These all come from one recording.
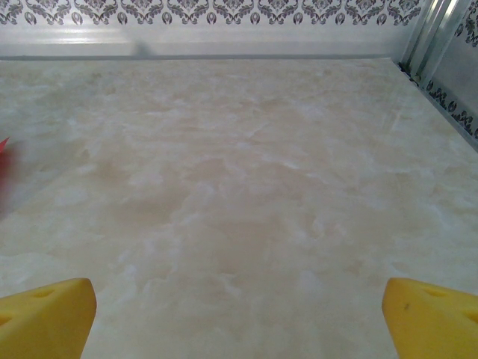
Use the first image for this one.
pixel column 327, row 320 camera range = 0.168 m.
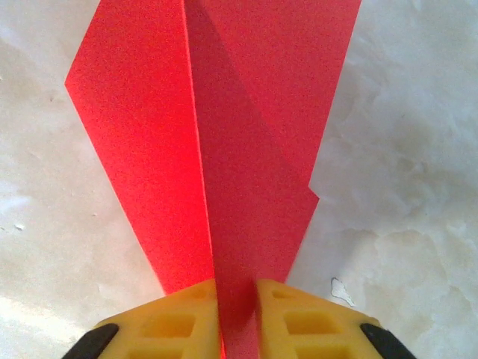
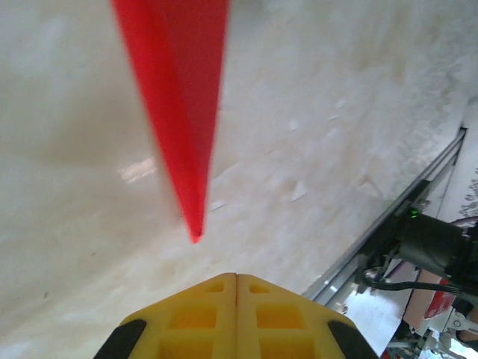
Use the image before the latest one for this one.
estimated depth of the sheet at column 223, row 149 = 0.105 m.
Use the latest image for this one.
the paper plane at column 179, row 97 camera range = 0.094 m.
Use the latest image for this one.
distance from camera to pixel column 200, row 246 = 0.126 m.
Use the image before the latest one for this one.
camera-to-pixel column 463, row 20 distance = 0.153 m.
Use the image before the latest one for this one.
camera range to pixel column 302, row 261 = 0.124 m.
